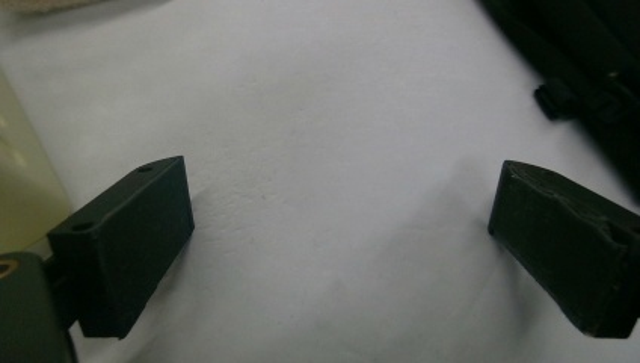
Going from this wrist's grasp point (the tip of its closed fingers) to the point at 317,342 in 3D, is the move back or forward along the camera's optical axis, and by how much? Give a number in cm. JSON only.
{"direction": "back", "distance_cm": 2.2}

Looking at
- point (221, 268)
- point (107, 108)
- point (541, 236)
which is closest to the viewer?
point (541, 236)

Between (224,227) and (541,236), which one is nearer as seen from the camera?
(541,236)

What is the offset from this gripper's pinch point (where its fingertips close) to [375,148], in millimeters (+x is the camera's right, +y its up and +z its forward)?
(14, 6, 2)

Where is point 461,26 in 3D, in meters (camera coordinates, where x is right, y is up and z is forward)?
(0.059, 0.064, 0.135)

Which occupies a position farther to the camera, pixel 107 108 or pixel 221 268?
pixel 107 108

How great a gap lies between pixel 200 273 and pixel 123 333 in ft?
0.09

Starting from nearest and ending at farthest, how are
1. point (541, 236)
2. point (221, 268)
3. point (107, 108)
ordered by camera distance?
1. point (541, 236)
2. point (221, 268)
3. point (107, 108)

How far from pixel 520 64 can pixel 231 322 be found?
5.45 inches

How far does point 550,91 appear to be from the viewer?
0.389 feet

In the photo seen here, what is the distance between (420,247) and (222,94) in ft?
0.28

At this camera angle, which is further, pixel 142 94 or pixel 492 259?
pixel 142 94

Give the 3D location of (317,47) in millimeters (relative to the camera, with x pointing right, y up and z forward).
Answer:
(-1, 52, 128)

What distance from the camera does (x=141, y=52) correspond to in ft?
0.41

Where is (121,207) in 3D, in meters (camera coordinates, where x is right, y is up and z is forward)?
(-0.039, -0.005, 0.064)

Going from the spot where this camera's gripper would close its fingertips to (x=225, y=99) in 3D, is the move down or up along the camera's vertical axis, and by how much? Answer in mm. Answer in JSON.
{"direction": "up", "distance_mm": 25}

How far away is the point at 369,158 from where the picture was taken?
4.27 inches

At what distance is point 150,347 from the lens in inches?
3.32

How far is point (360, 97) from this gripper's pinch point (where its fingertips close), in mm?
30

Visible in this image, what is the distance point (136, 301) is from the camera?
6.8cm

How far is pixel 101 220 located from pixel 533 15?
0.545 ft

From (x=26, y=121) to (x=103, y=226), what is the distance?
0.08 meters

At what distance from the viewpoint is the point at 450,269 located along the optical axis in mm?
94

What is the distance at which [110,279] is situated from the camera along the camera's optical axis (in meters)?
0.06

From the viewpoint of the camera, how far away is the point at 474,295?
9.1 cm

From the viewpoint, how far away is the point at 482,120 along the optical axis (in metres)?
0.12

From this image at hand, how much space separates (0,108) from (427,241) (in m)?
0.13
